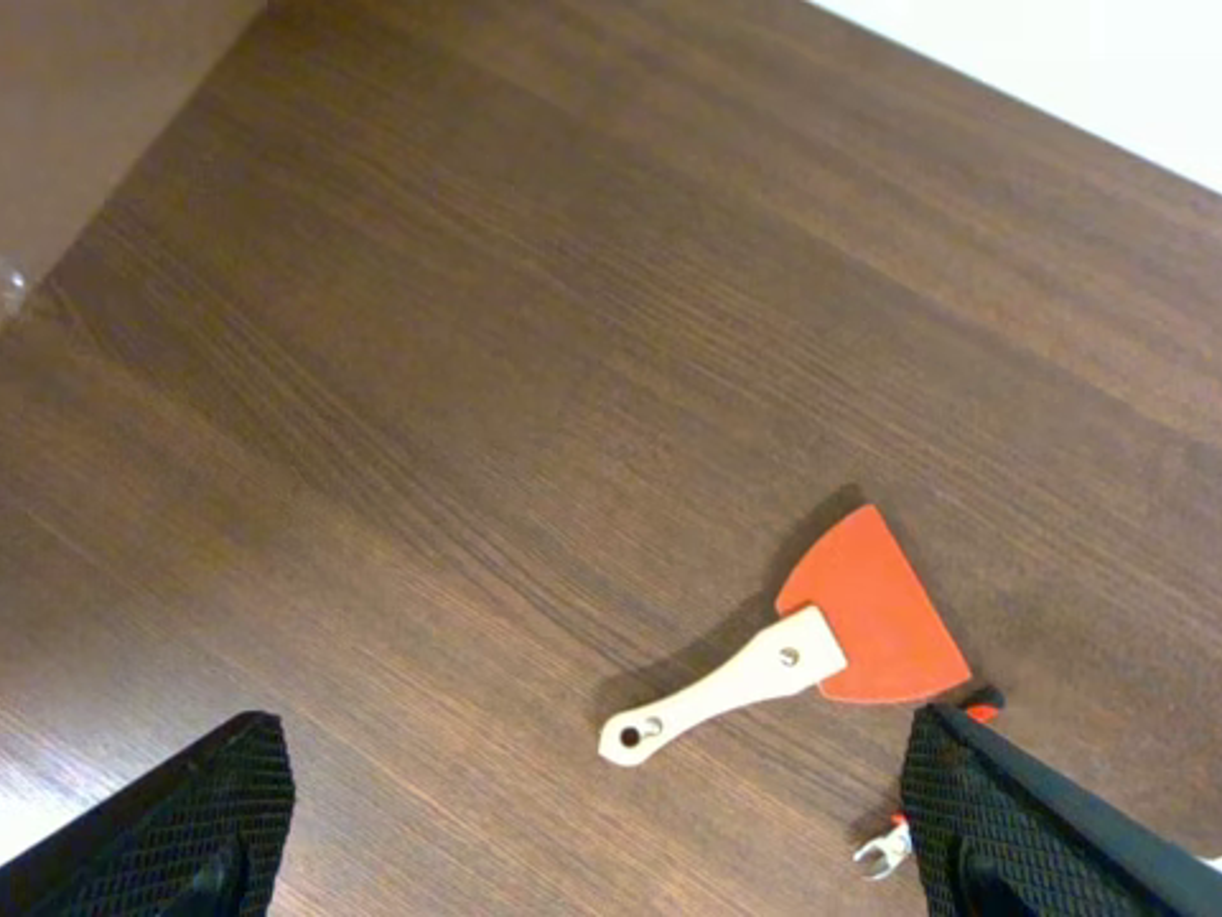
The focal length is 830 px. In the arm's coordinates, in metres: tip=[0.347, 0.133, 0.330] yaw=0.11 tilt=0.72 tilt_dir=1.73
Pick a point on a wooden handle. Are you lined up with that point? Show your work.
Wooden handle: at (790, 658)
Going straight down, the gripper lands at: (626, 701)
Gap right in the picture ≈ 0.083 m
Gap up in the picture ≈ 0.023 m
Picture right, in the arm's axes = (cos(yaw), sin(yaw)) = (cos(0.11), sin(0.11)) = (0.994, 0.110)
Picture up, in the arm's axes = (-sin(yaw), cos(yaw)) = (-0.110, 0.994)
Move = gap right · picture right + gap up · picture up = 0.083 · (0.994, 0.110) + 0.023 · (-0.110, 0.994) = (0.080, 0.032) m
Target = tip + move = (0.347, 0.133) + (0.080, 0.032) = (0.427, 0.165) m
Length of the move = √(0.080² + 0.032²) = 0.086 m
Lined up (within 0.02 m)? 0.086 ≥ 0.02, so no
